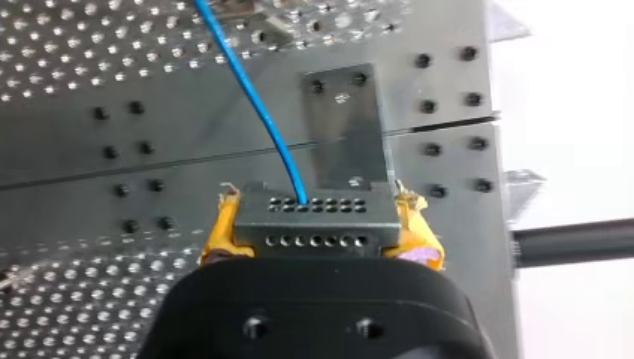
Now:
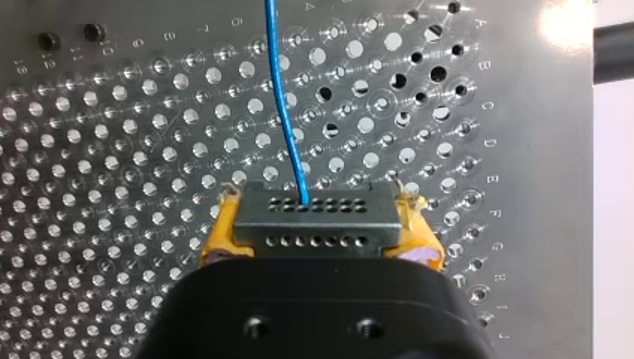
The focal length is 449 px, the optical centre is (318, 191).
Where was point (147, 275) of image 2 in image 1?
out of view
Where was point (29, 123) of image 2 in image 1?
[104, 279]
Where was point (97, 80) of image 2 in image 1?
[162, 253]
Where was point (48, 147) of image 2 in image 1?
[117, 297]
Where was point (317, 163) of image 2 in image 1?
hidden
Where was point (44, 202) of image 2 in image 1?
[106, 336]
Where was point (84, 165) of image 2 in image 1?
[143, 310]
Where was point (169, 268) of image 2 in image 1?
out of view
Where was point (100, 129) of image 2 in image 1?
[160, 286]
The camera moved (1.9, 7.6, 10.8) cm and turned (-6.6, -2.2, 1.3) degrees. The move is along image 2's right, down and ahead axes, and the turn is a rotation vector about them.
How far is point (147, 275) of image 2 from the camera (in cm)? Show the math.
Match in image 1: out of view, so can't triangulate
Depth ~ 30.8 cm
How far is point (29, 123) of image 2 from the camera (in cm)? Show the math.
Match in image 1: (104, 279)
Lens distortion: small
Without the rotation = (104, 279) rotated by (6.6, 2.2, -1.3) degrees = (129, 230)
Disparity in y = 230 - 123 = 107 px
Pixels from centre = 230 - 191 = 39 px
Depth = (focal length * move down - pixels from centre * move ahead) / disparity = (449 * 7.6 - 39 * 10.8) / 107 = (3412.4 - 421.2) / 107 = 2991.2 / 107 = 28.0 cm
